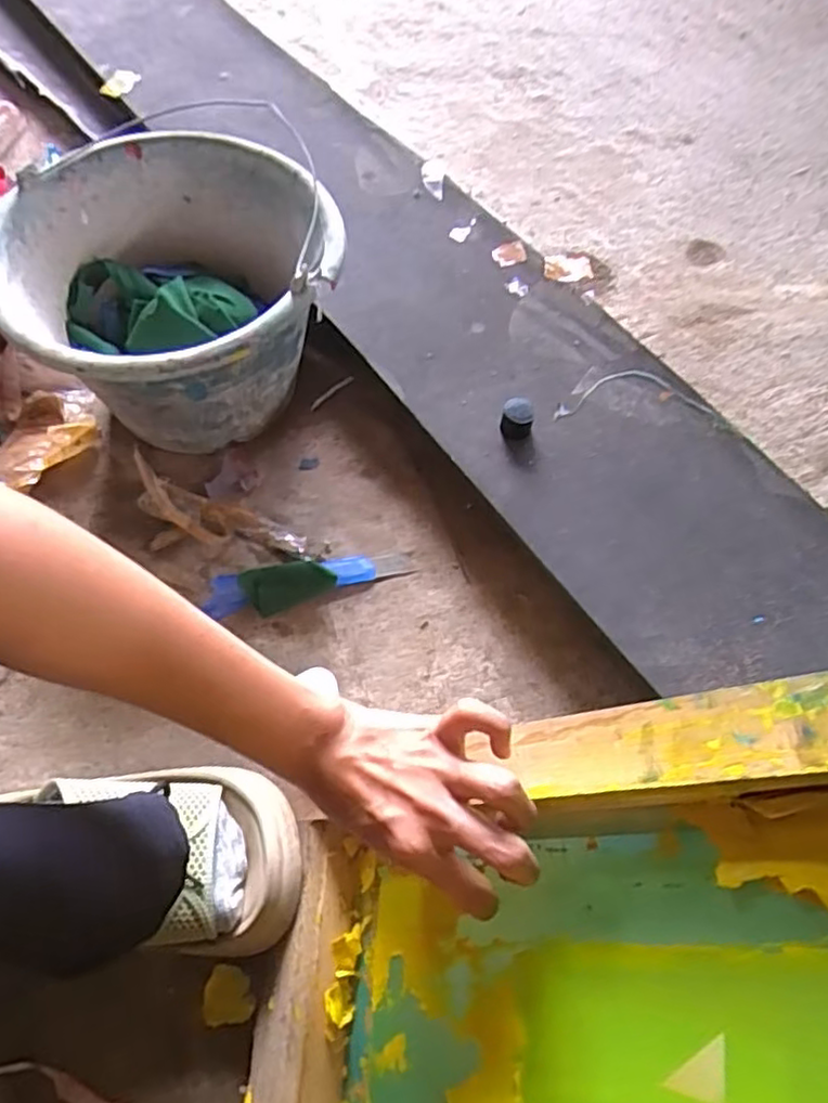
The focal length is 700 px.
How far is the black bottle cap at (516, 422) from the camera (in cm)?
54.6
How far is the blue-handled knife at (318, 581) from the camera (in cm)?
53.4
